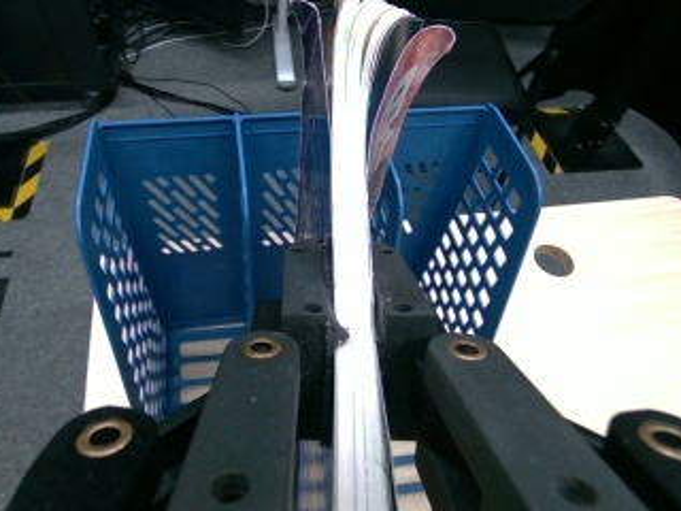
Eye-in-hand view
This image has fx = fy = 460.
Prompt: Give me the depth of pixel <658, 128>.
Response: 1.77 m

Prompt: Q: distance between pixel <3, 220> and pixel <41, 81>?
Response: 0.58 m

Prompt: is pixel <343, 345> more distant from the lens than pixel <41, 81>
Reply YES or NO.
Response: NO

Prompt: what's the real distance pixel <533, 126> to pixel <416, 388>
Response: 1.93 m

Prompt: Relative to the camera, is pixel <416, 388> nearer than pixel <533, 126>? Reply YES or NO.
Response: YES

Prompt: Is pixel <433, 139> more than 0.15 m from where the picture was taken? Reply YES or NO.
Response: YES

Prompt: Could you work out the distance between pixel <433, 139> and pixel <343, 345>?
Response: 0.27 m

